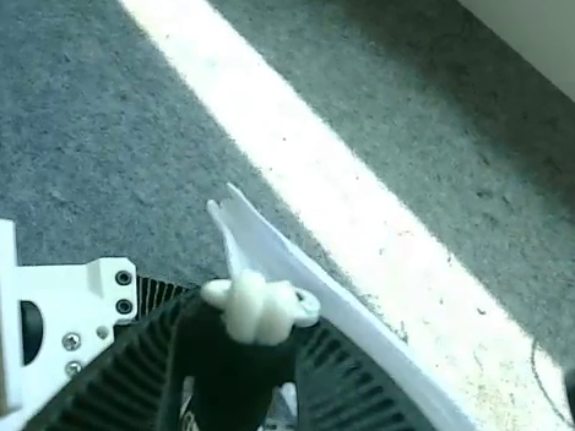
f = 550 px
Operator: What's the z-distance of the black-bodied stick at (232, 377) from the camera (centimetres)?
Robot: 10.8 cm.
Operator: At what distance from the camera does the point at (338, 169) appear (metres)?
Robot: 0.420 m.
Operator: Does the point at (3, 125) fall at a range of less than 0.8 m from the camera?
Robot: Yes.
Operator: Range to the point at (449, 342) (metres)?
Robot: 0.380 m.
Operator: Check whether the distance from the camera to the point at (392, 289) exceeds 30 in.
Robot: No.
